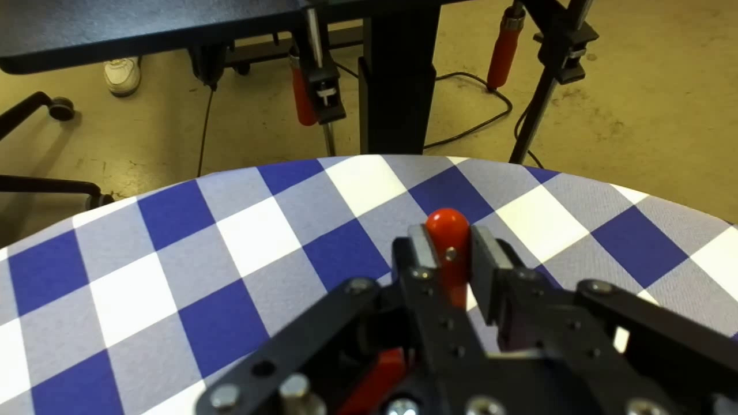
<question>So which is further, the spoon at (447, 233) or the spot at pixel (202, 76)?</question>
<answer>the spot at pixel (202, 76)</answer>
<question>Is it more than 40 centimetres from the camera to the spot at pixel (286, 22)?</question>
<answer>no</answer>
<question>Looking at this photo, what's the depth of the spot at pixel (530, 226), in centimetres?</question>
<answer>27 centimetres</answer>
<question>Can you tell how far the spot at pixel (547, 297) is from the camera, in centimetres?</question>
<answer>11 centimetres</answer>
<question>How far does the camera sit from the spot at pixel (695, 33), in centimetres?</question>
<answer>156 centimetres</answer>
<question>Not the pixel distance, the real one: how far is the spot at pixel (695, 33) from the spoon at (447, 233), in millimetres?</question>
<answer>1934 millimetres</answer>
